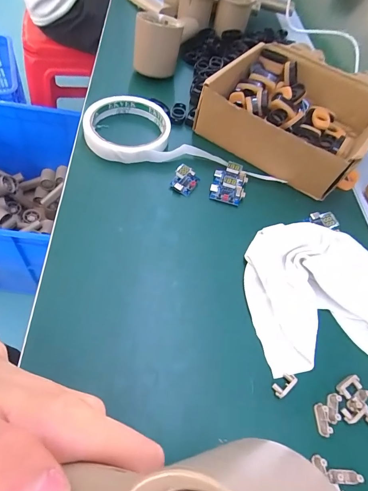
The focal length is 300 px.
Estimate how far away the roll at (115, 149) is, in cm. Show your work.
Endpoints: (82, 127), (171, 127)
Actual size ≈ 9.6 cm
Size in the image = 171 − 82 = 89 px
Depth = focal length × actual size ÷ size in the image = 300 × 9.6 ÷ 89 = 32.4 cm
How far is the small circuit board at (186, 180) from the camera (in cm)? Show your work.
Endpoints: (190, 167), (176, 192)
Actual size ≈ 2.9 cm
Size in the image = √((190 − 176)² + (192 − 167)²) = 29 px
Depth = focal length × actual size ÷ size in the image = 300 × 2.9 ÷ 29 = 30.0 cm
